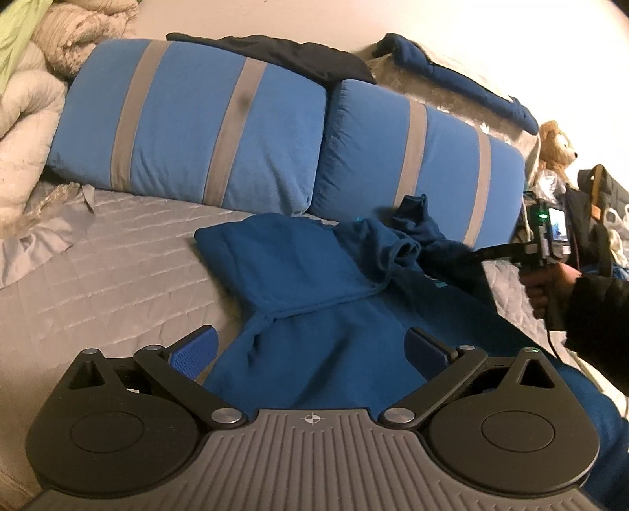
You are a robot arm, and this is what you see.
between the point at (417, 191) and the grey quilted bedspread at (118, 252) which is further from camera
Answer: the point at (417, 191)
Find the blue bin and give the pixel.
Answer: not found
